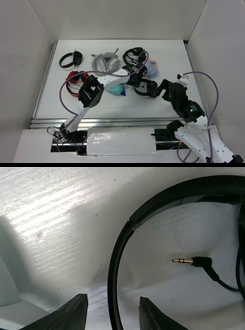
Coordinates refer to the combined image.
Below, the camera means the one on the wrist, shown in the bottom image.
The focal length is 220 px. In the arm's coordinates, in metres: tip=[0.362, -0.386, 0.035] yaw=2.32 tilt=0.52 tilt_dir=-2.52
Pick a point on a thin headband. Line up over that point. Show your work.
Thin headband: at (113, 274)
Going straight down, the gripper lands at: (111, 299)
Error right in the image ≈ 0.001 m
Error up in the image ≈ 0.022 m
Image right, in the arm's axes = (cos(yaw), sin(yaw)) = (cos(2.32), sin(2.32)) = (-0.681, 0.732)
Image up, in the arm's axes = (-sin(yaw), cos(yaw)) = (-0.732, -0.681)
Move = error right * image right + error up * image up = 0.001 * (-0.681, 0.732) + 0.022 * (-0.732, -0.681) = (-0.017, -0.014) m
New position = tip + move = (0.362, -0.386) + (-0.017, -0.014) = (0.345, -0.400) m
Length of the move = sqrt((-0.017)^2 + (-0.014)^2) = 0.022 m
Lined up already (within 0.02 m)? 0.022 >= 0.02, so no
